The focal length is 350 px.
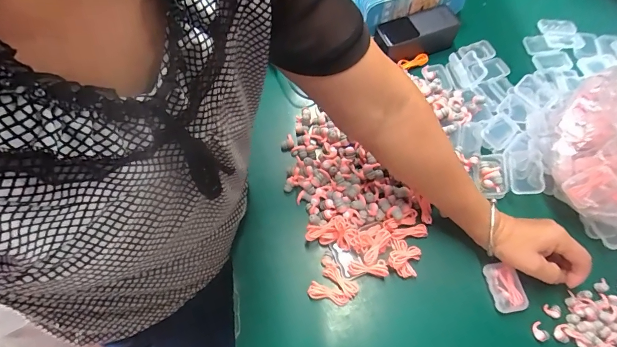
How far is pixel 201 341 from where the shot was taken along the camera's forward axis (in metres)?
0.41

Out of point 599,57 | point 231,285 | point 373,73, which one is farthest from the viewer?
point 599,57

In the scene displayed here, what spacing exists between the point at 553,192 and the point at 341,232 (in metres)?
0.31

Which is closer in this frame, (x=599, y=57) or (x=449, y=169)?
(x=449, y=169)

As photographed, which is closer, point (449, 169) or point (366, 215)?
point (449, 169)

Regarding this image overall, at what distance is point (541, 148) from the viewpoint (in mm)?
464

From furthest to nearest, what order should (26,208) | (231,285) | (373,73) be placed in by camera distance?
1. (231,285)
2. (373,73)
3. (26,208)

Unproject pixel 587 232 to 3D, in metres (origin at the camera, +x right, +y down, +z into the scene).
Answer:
(0.364, 0.077, 0.453)

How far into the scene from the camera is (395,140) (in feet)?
1.18

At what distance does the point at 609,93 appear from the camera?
0.43 metres

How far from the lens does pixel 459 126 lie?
0.49 metres

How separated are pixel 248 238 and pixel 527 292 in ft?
1.15

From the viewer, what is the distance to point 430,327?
0.43 m

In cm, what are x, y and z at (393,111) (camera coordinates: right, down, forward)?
(8.3, -6.1, 33.8)

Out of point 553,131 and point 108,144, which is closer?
point 108,144

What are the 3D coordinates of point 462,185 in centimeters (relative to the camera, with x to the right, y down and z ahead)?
(17.4, 1.4, 39.0)

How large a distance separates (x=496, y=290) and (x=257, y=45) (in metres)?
0.39

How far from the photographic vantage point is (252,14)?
10.41 inches

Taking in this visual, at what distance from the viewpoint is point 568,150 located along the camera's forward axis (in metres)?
0.44

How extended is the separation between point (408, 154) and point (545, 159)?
228 mm

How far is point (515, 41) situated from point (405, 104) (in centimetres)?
44.4

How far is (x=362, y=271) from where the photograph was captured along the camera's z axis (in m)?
0.42
